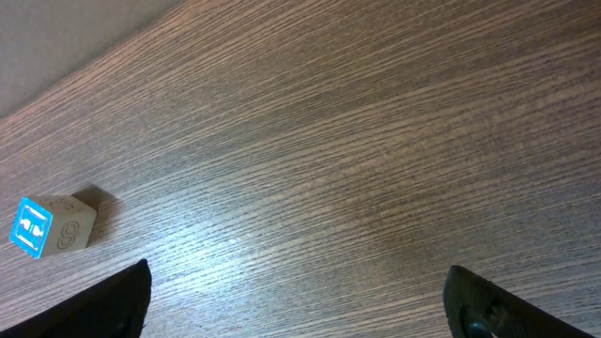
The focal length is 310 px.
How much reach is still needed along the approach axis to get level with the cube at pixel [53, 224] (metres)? Roughly 0.075 m ahead of the tips.
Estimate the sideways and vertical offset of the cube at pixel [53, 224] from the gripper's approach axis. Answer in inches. You'd move 5.7 in to the left and 1.3 in down.
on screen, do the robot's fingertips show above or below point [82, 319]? The robot's fingertips appear above point [82, 319] in the image.
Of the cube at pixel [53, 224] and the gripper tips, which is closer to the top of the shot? The cube at pixel [53, 224] is nearer the top of the shot than the gripper tips.
